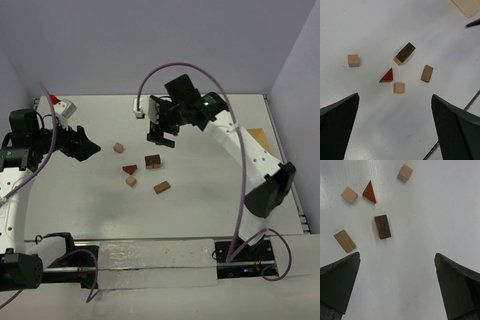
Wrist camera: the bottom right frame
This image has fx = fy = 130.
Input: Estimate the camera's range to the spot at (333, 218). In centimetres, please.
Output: The distance between the lens and the spot at (333, 218) is 35.2 cm.
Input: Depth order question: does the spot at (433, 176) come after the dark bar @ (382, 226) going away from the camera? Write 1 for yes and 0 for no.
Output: 1
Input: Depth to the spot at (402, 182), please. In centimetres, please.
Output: The depth of the spot at (402, 182) is 38.6 cm.
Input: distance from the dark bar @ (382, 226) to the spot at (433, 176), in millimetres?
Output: In the real scene, the dark bar @ (382, 226) and the spot at (433, 176) are separated by 237 mm, point to point.
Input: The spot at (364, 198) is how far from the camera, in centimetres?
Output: In this image, the depth of the spot at (364, 198) is roughly 36.5 cm.
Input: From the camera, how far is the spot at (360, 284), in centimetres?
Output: The spot at (360, 284) sits 40.2 cm from the camera.
